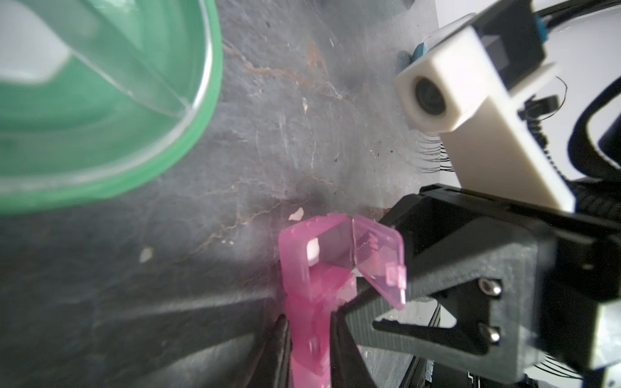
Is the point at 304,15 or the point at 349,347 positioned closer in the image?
the point at 349,347

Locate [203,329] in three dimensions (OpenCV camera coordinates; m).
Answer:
(-0.034, 0.041, 0.071)

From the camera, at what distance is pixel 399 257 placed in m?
0.084

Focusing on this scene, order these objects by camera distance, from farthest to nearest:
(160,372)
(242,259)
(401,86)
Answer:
1. (401,86)
2. (242,259)
3. (160,372)

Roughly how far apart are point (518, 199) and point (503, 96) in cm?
4.9

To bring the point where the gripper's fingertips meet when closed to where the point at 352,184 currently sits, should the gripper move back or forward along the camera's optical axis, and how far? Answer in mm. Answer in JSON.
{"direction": "forward", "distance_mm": 61}

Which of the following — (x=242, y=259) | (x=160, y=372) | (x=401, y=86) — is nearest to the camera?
(x=160, y=372)

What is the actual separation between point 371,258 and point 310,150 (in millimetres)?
59

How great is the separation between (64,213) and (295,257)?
65 mm

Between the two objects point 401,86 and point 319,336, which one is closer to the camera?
point 319,336

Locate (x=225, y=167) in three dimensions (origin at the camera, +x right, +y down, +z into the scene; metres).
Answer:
(-0.029, -0.009, 0.076)

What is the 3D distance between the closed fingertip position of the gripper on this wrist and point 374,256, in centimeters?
3.8

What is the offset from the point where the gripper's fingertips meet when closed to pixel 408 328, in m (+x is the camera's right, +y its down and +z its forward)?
(0.046, 0.007, 0.005)

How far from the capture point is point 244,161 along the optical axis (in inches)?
3.24

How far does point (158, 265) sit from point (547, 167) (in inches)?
5.71

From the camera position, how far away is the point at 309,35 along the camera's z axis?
0.112 metres

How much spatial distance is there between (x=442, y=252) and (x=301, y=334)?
68 mm

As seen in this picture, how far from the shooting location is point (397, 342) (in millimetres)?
97

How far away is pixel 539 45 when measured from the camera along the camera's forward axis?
8.6 centimetres

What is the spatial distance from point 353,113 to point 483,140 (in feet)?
0.268

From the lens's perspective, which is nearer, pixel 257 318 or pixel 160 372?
pixel 160 372

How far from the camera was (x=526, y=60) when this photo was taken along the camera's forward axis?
85 millimetres

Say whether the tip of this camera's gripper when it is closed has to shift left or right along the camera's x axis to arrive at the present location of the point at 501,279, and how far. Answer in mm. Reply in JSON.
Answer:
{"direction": "right", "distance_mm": 75}

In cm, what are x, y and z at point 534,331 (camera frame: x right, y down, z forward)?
(9.2, 5.2, 8.8)

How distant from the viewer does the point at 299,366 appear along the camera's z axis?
8.9 centimetres

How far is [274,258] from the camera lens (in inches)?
3.79

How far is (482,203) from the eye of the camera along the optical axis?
0.109 m
